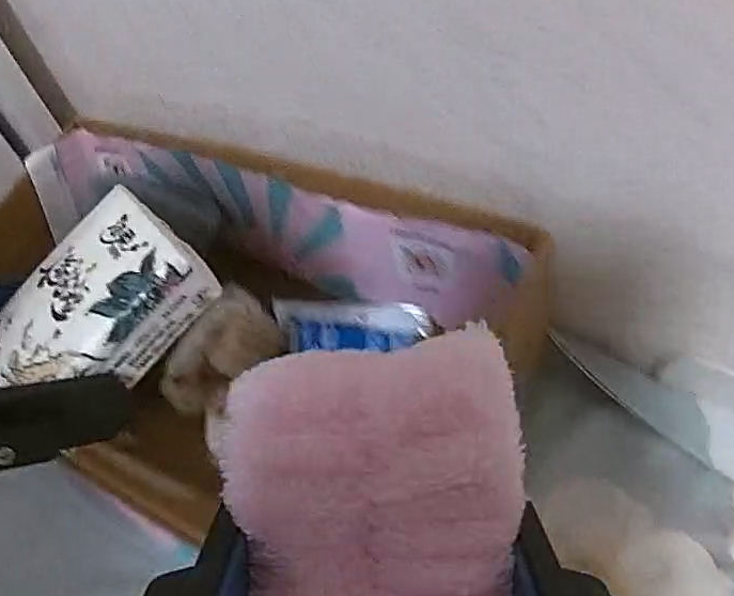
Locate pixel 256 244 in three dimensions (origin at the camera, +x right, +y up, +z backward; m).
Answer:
(-0.061, 0.030, -0.358)

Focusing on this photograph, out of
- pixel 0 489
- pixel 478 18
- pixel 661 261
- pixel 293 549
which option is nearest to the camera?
pixel 293 549

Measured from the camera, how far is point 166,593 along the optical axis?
8.2cm

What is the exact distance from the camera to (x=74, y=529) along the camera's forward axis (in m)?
0.324

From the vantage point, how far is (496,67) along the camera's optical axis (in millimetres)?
219

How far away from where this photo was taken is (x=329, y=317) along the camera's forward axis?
0.320m

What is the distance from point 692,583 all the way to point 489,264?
0.556ft

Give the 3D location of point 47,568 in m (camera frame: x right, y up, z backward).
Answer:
(-0.180, -0.149, -0.314)

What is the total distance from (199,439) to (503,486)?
0.264 meters

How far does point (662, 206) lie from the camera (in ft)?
0.739

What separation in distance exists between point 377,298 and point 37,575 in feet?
0.807

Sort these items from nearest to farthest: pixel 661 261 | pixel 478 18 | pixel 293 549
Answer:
pixel 293 549, pixel 478 18, pixel 661 261

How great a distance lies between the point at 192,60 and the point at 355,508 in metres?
0.265

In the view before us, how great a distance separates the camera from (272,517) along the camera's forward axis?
105 mm

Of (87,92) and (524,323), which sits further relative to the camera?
(87,92)

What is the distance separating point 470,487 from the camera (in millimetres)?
101

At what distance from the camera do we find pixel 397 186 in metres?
0.300

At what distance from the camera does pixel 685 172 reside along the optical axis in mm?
207

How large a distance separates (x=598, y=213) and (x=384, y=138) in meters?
0.097

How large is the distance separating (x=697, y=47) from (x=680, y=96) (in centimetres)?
2.0

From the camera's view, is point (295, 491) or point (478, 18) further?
point (478, 18)

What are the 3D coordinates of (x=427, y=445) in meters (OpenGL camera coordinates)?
(0.010, -0.024, -0.105)

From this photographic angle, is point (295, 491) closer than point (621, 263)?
Yes
